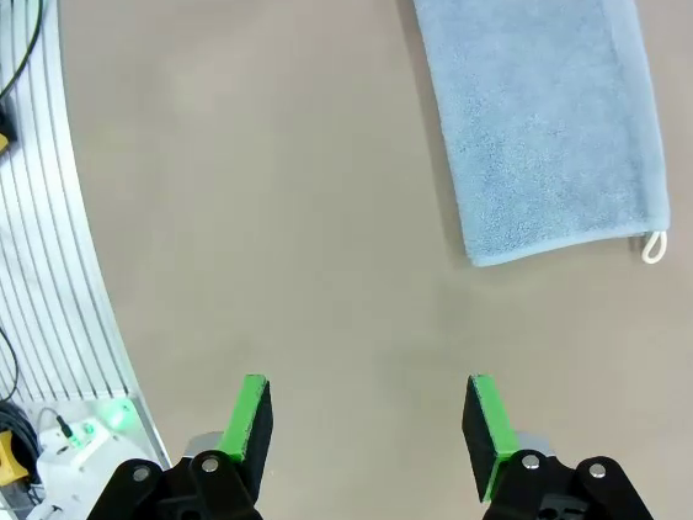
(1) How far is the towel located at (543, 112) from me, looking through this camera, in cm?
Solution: 28.7
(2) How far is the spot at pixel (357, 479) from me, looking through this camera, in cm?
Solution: 37.2
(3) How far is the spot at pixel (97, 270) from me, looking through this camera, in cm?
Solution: 49.4
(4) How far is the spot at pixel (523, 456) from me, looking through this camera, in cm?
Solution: 9.4
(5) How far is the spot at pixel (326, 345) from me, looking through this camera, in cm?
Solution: 34.2
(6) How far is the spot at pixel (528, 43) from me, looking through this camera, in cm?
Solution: 27.5
